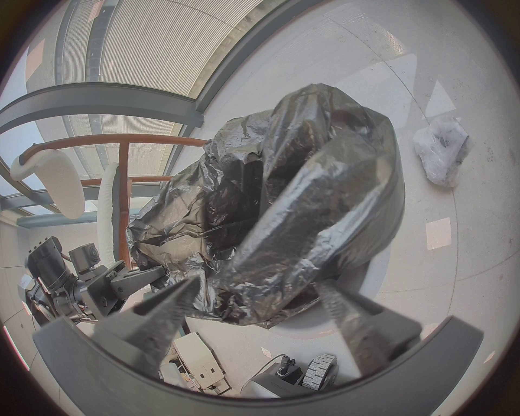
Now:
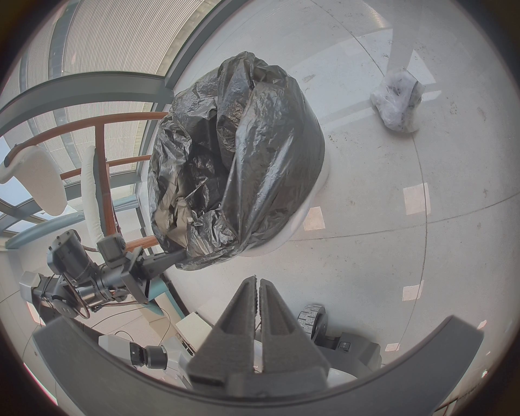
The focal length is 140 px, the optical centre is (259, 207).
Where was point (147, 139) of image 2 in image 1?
[173, 159]
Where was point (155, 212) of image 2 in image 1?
moved
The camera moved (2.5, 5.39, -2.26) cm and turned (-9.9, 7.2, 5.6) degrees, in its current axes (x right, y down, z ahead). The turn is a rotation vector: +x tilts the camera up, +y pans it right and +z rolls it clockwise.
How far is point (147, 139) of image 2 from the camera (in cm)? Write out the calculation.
Match in image 1: (173, 159)
Lens distortion: too large to triangulate
Depth ~ 90.9 cm
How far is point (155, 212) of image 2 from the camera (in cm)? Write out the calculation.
Match in image 1: it moved, so can't triangulate
Depth ~ 17.0 cm
